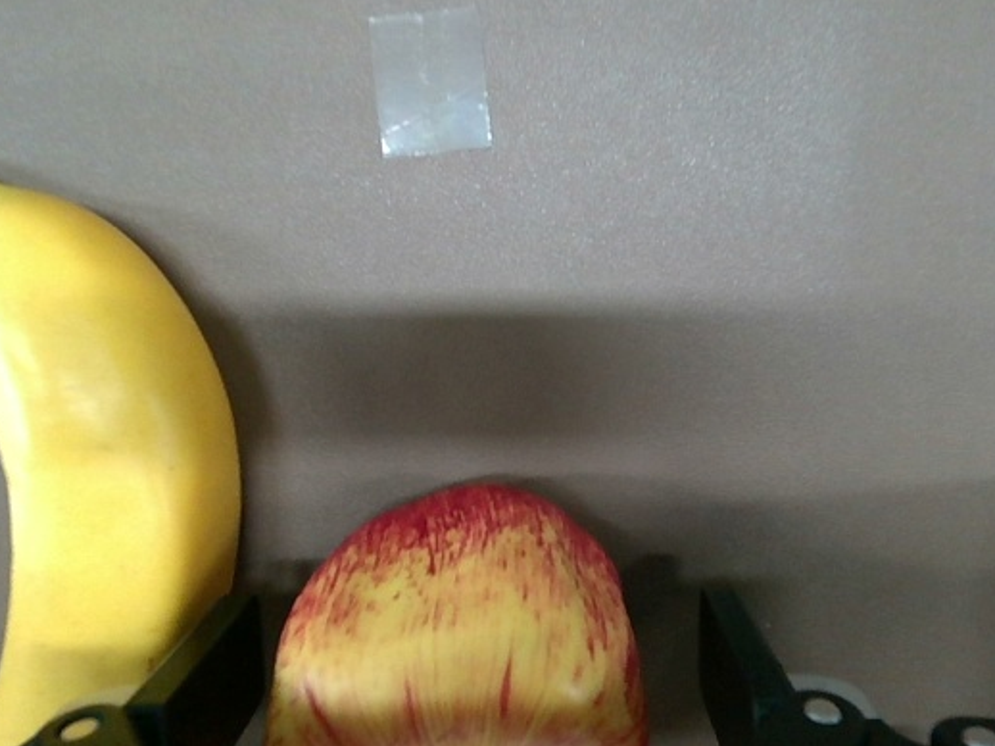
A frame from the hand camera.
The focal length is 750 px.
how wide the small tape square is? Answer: 0.9 inches.
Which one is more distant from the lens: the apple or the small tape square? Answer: The small tape square.
